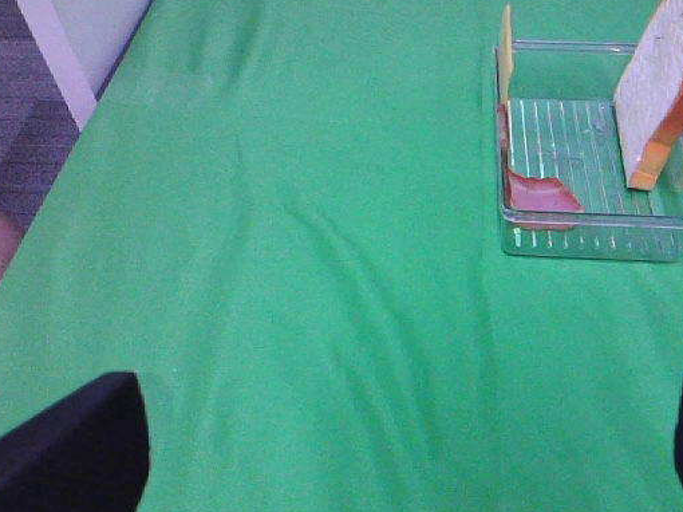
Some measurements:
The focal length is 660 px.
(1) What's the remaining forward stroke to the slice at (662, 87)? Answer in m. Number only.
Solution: 0.363
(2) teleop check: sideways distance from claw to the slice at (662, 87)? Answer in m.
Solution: 0.179 right
